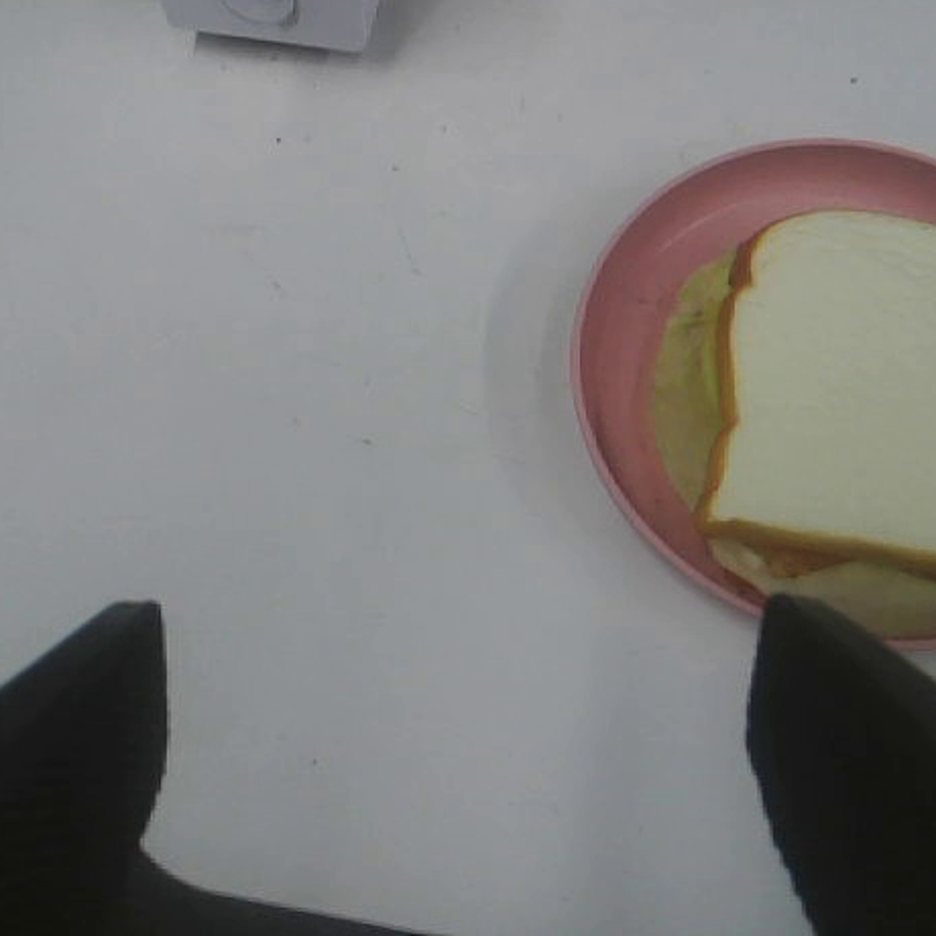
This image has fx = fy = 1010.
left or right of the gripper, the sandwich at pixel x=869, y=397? Hmm, right.
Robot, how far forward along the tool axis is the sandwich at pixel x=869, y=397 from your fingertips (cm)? 22.6 centimeters or so.
